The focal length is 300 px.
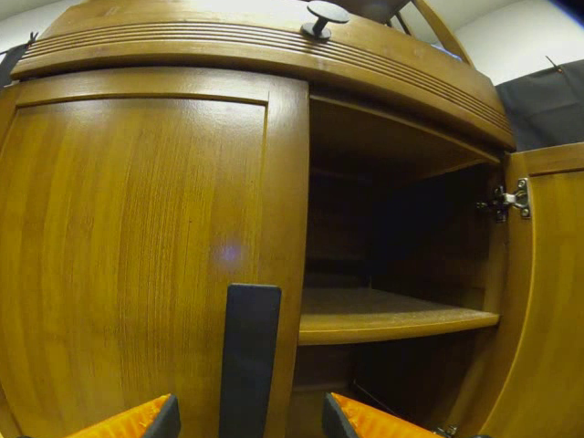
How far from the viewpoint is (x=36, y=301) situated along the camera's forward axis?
13.9cm

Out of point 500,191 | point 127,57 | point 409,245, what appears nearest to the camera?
point 127,57

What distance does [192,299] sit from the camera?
17.6 centimetres

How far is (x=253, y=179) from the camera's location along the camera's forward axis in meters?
0.20

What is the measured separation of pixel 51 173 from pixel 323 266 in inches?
20.88

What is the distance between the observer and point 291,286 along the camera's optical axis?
19.6 centimetres

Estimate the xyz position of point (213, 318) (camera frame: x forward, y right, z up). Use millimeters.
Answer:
(178, -52, -74)

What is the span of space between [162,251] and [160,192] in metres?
0.04

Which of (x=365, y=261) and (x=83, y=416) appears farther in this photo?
(x=365, y=261)

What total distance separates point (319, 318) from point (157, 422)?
0.617 ft

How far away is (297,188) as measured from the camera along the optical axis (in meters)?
0.21

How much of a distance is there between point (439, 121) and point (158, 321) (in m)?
0.34

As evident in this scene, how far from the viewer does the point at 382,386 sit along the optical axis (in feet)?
1.58

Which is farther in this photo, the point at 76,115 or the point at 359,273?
the point at 359,273

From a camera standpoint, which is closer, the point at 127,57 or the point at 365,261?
the point at 127,57

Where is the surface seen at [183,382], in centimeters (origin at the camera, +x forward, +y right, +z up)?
(16.6, -7.5, -13.1)

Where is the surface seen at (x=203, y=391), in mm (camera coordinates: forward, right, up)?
(169, -62, -141)

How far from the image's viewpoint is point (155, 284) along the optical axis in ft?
0.56

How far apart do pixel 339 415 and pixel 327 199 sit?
522mm

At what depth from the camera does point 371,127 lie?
30.0 cm

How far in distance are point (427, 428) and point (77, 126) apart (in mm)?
626

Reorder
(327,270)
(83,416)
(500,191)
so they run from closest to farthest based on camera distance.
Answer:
(83,416) < (500,191) < (327,270)

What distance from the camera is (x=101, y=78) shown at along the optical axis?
0.17 meters
